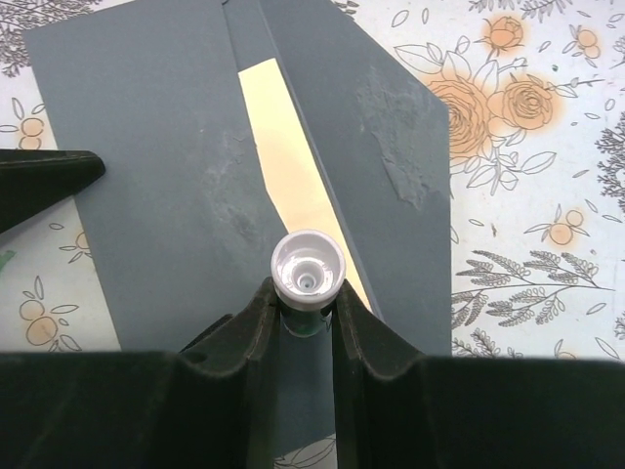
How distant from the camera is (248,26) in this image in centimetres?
18.6

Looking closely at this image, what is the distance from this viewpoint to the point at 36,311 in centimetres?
16.2

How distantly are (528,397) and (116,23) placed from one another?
0.722 ft

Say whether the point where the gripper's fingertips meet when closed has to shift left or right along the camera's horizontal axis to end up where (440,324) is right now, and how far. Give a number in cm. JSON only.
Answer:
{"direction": "right", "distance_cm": 5.9}

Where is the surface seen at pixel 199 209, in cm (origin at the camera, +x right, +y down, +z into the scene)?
(-5.1, -1.3, 17.1)

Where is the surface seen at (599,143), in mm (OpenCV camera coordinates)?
(145, -48, 192)

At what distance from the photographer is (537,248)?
0.598 ft

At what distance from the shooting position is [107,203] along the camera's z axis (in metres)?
0.170

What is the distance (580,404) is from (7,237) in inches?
8.09

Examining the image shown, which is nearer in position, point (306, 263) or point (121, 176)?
point (306, 263)

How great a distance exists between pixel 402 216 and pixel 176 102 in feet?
0.383

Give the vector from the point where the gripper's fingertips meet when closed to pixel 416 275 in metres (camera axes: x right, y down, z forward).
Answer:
(0.047, -0.003, 0.021)

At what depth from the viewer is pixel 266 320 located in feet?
0.337

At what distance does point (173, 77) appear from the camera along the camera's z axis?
7.06 inches

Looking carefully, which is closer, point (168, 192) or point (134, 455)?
point (134, 455)

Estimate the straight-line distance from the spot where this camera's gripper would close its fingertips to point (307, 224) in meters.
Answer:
0.035

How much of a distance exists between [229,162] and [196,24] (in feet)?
0.235

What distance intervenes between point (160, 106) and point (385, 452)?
0.171 metres

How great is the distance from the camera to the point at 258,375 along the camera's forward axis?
8.4 centimetres

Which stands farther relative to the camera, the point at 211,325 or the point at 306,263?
the point at 211,325

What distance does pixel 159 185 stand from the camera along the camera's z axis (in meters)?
0.172

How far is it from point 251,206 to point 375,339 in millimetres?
101

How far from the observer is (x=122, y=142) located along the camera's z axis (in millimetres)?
174

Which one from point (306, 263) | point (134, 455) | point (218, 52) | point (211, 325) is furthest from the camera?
point (218, 52)

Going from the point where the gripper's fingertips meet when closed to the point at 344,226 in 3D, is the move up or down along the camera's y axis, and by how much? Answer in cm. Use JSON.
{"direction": "up", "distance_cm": 2.5}

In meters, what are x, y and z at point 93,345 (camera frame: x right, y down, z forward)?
(-0.094, 0.045, 0.162)

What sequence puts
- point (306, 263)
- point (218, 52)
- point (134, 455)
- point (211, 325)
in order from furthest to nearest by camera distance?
point (218, 52) → point (211, 325) → point (306, 263) → point (134, 455)
